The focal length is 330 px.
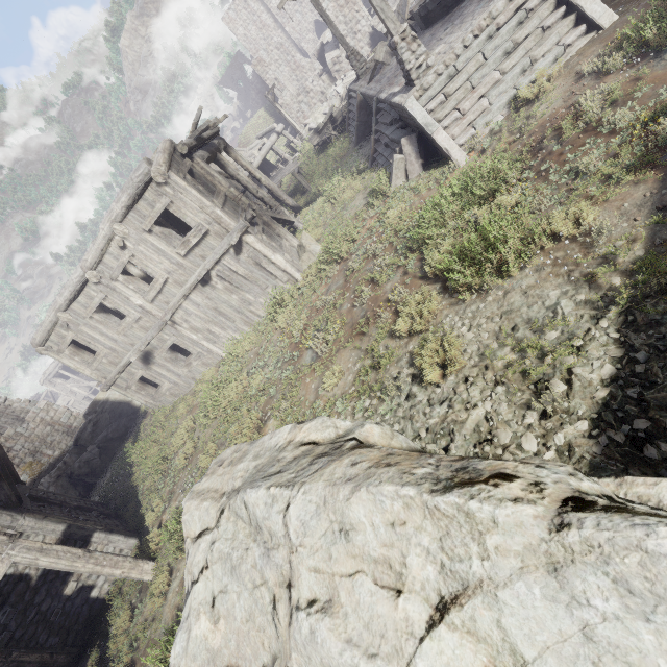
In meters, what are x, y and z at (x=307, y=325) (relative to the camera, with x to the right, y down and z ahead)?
(-0.73, -0.22, 9.57)

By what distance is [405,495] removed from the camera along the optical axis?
6.72ft

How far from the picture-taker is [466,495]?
1.85 meters

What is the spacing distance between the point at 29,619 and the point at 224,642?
8.85 meters

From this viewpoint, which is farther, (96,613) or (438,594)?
(96,613)

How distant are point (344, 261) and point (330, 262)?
1.64ft

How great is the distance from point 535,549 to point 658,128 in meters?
6.15

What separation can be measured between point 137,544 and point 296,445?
30.7 ft

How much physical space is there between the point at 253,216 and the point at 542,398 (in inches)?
397

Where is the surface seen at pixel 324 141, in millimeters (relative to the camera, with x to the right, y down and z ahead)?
(-559, -12135, 21047)

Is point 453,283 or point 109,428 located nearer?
point 453,283

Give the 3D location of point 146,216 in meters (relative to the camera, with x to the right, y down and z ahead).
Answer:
(-5.68, -3.56, 10.12)

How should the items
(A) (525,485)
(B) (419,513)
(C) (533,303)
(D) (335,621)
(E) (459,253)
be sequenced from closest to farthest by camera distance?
1. (A) (525,485)
2. (B) (419,513)
3. (D) (335,621)
4. (C) (533,303)
5. (E) (459,253)

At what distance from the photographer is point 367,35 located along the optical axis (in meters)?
28.0

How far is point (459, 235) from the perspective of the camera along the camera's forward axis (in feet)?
22.7

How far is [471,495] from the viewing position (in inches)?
72.4

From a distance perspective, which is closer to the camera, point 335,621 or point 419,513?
point 419,513

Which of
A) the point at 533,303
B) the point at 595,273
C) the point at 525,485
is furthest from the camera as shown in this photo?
the point at 533,303

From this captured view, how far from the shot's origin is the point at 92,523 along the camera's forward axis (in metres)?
9.42

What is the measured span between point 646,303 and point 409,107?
780 centimetres

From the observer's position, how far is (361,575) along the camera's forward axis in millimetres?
2207

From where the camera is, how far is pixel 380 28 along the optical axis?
26.6 metres

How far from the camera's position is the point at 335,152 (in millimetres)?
17266
